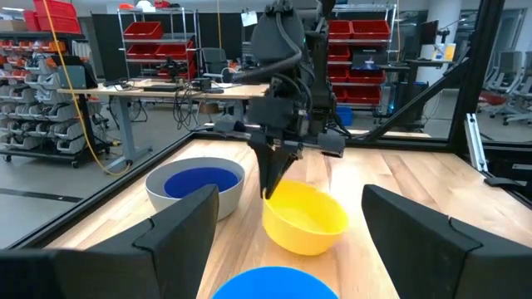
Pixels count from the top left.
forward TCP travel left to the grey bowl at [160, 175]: 317 mm
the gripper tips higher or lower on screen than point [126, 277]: Higher
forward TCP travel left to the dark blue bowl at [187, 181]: 331 mm
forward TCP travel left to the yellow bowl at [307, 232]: 167 mm
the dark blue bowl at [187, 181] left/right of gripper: Left
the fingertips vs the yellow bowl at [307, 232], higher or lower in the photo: Higher
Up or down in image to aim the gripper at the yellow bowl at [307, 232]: Down
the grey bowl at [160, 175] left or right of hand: Left
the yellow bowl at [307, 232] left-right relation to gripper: Right
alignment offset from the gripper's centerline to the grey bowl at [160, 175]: 195 mm to the left; 138 mm down
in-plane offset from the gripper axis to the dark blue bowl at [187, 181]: 154 mm to the left; 156 mm down
